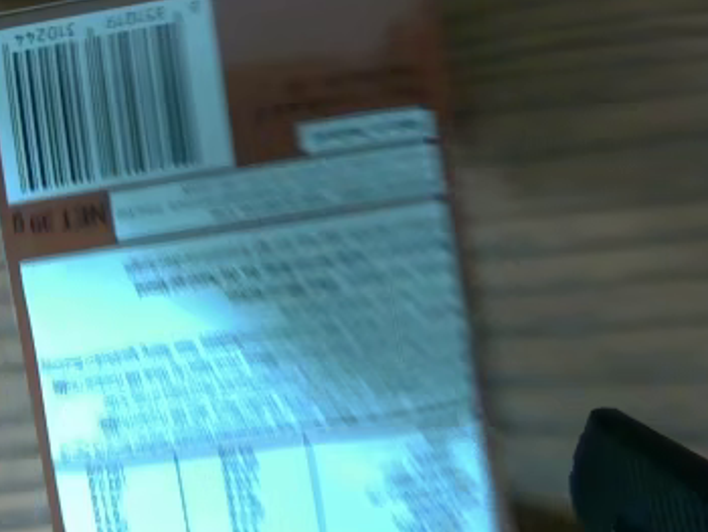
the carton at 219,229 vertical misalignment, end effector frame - up 2.4 cm
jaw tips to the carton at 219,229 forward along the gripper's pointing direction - 2.1 cm
